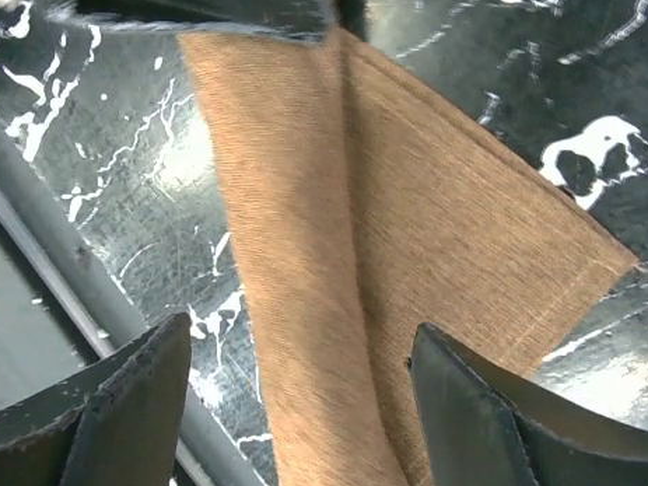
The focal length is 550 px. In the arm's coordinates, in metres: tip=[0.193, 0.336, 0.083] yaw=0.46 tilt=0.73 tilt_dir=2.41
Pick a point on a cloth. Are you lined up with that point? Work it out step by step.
Cloth: pixel (384, 216)
Going straight down, the gripper lands at: (332, 296)
Error right in the image ≈ 0.011 m
Error up in the image ≈ 0.024 m
Image right, in the arm's axes = (cos(yaw), sin(yaw)) = (cos(0.46), sin(0.46)) = (0.896, 0.444)
Image up, in the arm's axes = (-sin(yaw), cos(yaw)) = (-0.444, 0.896)
Move = error right × image right + error up × image up = 0.011 × (0.896, 0.444) + 0.024 × (-0.444, 0.896) = (-0.001, 0.026) m
Goal = tip + move = (0.193, 0.336) + (-0.001, 0.026) = (0.192, 0.362) m
Distance to move = √((-0.001)² + 0.026²) = 0.026 m
Lined up (within 0.02 m)? 0.026 ≥ 0.02, so no
